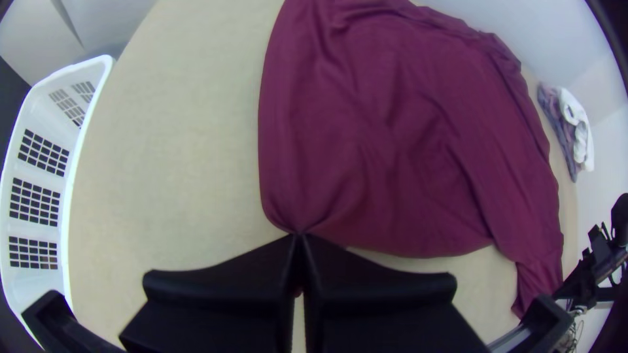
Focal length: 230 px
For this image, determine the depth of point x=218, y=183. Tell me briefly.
The range from the camera to point x=218, y=183 is 20.2 cm.
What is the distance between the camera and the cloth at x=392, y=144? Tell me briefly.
Seen from the camera, the cloth at x=392, y=144 lies at a depth of 21.1 cm.
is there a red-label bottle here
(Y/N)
N
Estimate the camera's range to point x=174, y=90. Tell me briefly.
Point x=174, y=90 is at a depth of 22.2 cm.
